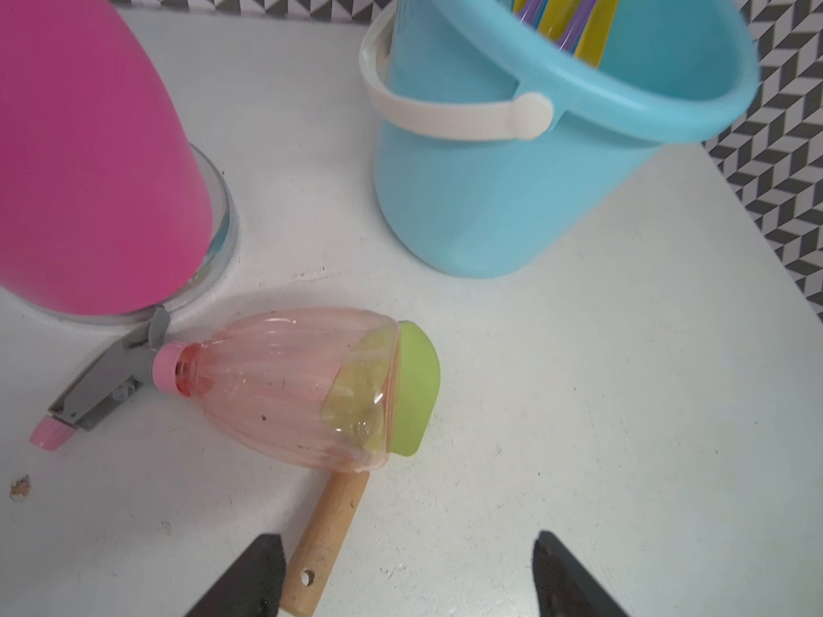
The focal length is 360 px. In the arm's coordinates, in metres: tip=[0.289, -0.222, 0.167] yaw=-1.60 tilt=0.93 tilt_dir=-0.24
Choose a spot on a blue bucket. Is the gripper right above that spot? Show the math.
Blue bucket: pixel (513, 133)
Where the gripper would land: (317, 518)
Offset right in the image: about 0.065 m
Offset up in the image: about 0.153 m
Image right, in the arm's axes = (cos(yaw), sin(yaw)) = (cos(-1.60), sin(-1.60)) = (-0.029, -1.000)
Image up, in the arm's axes = (-sin(yaw), cos(yaw)) = (1.000, -0.029)
Move = offset right * image right + offset up * image up = 0.065 * (-0.029, -1.000) + 0.153 * (1.000, -0.029) = (0.151, -0.069) m
Goal = tip + move = (0.289, -0.222) + (0.151, -0.069) = (0.440, -0.291) m
Distance to move = sqrt(0.151^2 + (-0.069)^2) = 0.166 m
Lined up (within 0.02 m)? 0.166 >= 0.02, so no
